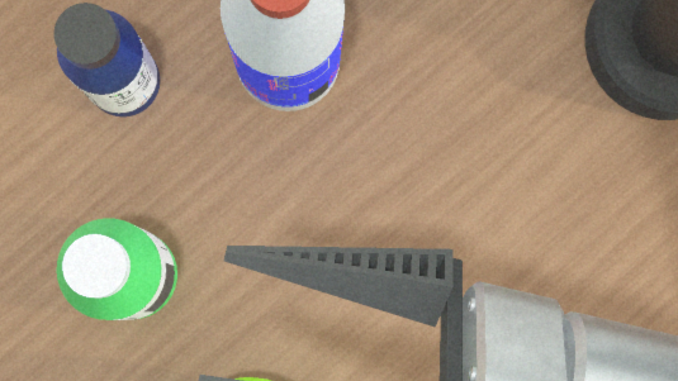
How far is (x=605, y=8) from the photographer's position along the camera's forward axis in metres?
0.701

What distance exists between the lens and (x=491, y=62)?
0.732 m

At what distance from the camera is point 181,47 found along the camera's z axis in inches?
28.71

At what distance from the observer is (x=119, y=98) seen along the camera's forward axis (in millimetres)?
668

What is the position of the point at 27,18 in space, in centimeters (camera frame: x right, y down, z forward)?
(-18.1, -10.0, 72.9)

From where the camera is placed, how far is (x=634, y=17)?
697 millimetres

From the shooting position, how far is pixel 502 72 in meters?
0.731

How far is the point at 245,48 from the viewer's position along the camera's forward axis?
1.967 ft

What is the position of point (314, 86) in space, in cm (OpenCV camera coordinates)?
(-1.3, -5.6, 67.3)

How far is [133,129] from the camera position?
724mm

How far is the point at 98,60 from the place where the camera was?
0.604 meters

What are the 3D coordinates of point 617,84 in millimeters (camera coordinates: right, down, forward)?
(155, -59, 700)
